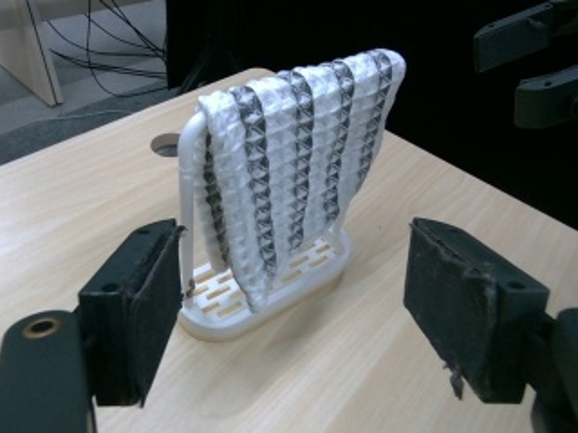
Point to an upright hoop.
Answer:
[186,195]

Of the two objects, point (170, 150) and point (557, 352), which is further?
point (170, 150)

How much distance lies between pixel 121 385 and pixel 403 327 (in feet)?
1.012

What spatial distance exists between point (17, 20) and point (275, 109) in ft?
5.205

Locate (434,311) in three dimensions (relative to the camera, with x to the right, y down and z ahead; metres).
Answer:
(0.033, 0.021, 0.090)

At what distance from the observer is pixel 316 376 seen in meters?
0.298

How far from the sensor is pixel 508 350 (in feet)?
0.236

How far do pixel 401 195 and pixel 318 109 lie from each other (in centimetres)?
27.7

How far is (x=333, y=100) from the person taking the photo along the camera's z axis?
8.61 inches

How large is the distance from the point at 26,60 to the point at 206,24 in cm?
77.3

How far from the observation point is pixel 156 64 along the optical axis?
6.287 ft

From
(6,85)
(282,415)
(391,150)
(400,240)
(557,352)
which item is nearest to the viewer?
(557,352)

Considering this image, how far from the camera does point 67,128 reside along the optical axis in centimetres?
146.3

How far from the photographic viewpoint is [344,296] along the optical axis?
13.90 inches

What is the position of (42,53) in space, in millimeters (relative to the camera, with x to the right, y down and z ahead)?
(-924, -614, 1403)

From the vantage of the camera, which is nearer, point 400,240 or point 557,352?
point 557,352

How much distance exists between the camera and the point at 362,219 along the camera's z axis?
42.7 cm

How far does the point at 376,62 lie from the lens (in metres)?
0.237
